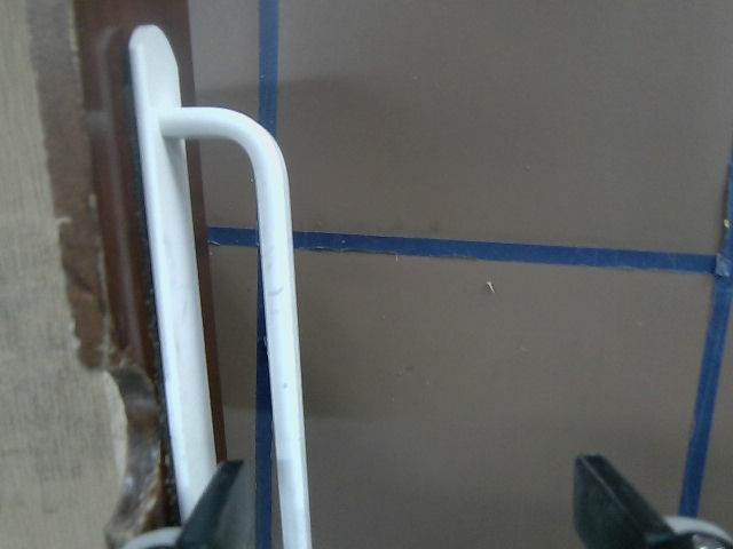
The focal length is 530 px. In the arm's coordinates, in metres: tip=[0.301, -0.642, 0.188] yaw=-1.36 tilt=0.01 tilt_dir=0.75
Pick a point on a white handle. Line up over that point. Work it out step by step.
White handle: pixel (166, 122)
Spot straight below the gripper: (392, 343)
Offset right in the image ≈ -0.074 m
Offset up in the image ≈ 0.107 m
Image right, in the arm's axes = (cos(yaw), sin(yaw)) = (cos(-1.36), sin(-1.36)) = (0.209, -0.978)
Image up, in the arm's axes = (-sin(yaw), cos(yaw)) = (0.978, 0.209)
Move = offset right × image right + offset up × image up = -0.074 × (0.209, -0.978) + 0.107 × (0.978, 0.209) = (0.089, 0.095) m
New position = tip + move = (0.301, -0.642) + (0.089, 0.095) = (0.390, -0.547) m
Length of the move = √(0.089² + 0.095²) = 0.130 m
Lined up before moving (within 0.02 m)? 0.130 ≥ 0.02, so no
